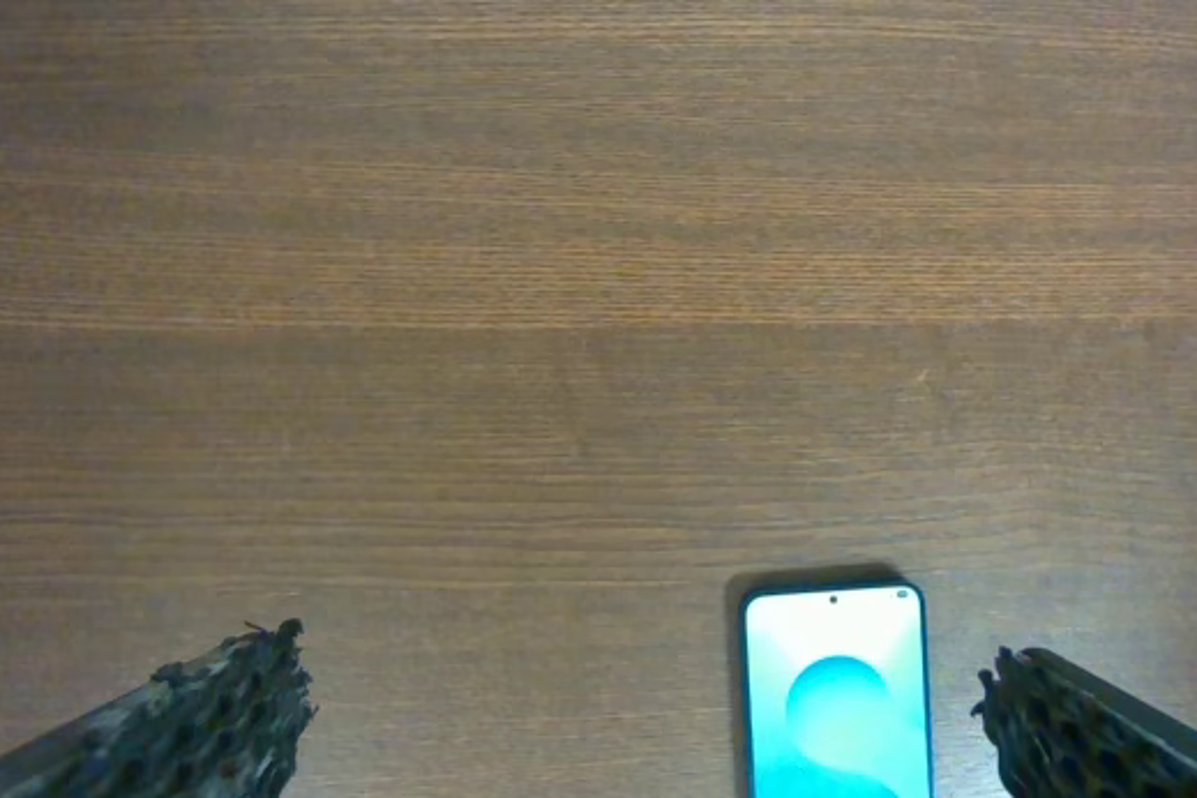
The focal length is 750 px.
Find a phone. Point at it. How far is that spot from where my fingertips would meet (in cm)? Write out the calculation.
Where the fingertips would meet: at (653, 682), depth ≈ 9.5 cm
Phone: at (831, 637), depth ≈ 30.0 cm
Ahead = object depth - fingertip depth = 30.0 - 9.5 = 20.5 cm
Right of the fingertips ≈ 6.9 cm
Down from the fingertips ≈ 5.5 cm
Total distance = √(ahead² + right² + down²) = √(20.5² + 6.9² + 5.5²) = 22.3 cm
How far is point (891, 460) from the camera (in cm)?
31.4
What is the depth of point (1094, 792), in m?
0.082
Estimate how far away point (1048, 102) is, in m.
0.323
